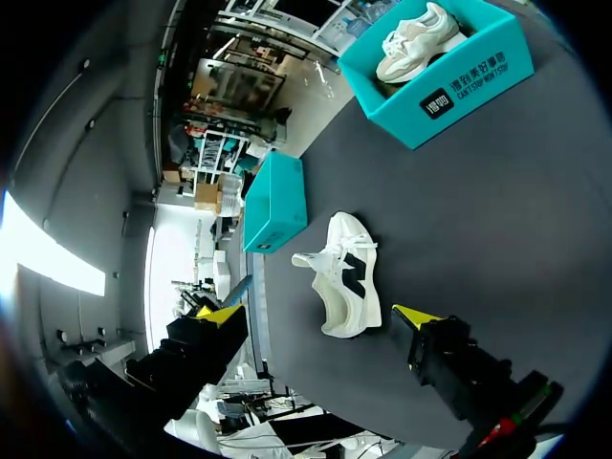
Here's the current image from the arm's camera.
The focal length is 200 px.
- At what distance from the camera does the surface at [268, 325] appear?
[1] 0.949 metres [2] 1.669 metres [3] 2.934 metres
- 1
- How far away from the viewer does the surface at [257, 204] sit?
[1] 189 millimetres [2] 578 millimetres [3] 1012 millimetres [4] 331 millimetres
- 3
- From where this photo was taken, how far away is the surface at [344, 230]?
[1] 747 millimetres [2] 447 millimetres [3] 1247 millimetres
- 2
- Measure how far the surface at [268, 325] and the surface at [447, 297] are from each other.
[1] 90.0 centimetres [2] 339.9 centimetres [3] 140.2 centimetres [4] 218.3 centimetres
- 1
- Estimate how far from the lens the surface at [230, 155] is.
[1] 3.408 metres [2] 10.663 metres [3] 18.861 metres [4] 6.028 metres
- 1
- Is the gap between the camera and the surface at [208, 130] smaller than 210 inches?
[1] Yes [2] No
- 1
